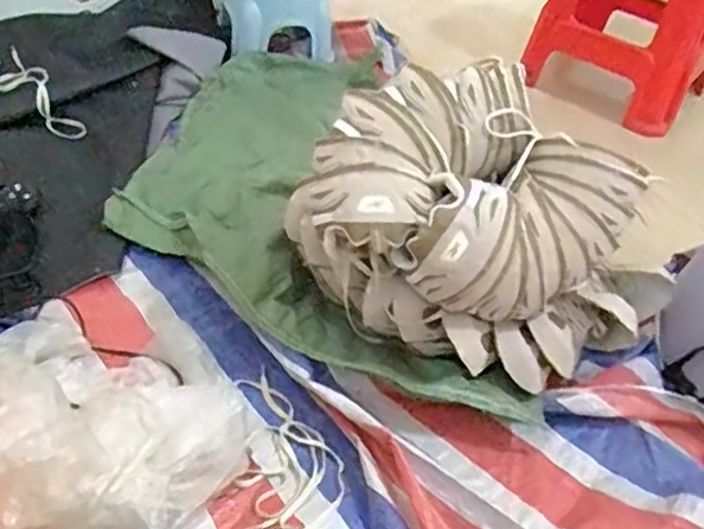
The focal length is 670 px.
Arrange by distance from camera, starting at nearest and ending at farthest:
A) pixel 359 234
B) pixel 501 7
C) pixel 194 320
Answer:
1. pixel 359 234
2. pixel 194 320
3. pixel 501 7

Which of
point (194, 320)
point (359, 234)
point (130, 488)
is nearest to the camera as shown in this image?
point (130, 488)

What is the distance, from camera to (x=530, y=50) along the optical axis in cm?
156.2

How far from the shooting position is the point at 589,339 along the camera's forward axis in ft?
3.099

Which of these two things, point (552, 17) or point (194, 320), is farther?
point (552, 17)

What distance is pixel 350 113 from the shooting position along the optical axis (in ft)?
2.553

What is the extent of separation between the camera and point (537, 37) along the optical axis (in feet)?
5.077

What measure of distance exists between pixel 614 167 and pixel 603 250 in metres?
0.103

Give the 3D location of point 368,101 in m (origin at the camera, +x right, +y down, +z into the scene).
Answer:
(0.019, -0.193, 0.797)

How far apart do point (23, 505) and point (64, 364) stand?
278mm

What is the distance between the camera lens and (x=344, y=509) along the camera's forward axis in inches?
31.59

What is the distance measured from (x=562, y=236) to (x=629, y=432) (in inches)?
11.06

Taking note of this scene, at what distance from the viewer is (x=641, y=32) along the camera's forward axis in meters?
1.639

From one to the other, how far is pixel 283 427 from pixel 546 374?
0.349 m

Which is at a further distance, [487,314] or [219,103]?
[219,103]

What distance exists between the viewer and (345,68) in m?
1.505

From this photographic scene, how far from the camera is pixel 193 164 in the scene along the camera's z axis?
1.232m

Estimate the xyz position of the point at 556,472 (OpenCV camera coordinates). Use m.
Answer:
(0.257, 0.261, 0.845)

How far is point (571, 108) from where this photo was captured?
158.5cm

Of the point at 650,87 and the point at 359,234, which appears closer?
the point at 359,234

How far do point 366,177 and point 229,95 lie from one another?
687 mm

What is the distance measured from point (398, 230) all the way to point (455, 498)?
318 mm

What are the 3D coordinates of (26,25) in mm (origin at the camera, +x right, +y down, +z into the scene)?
(-692, -508, 1433)
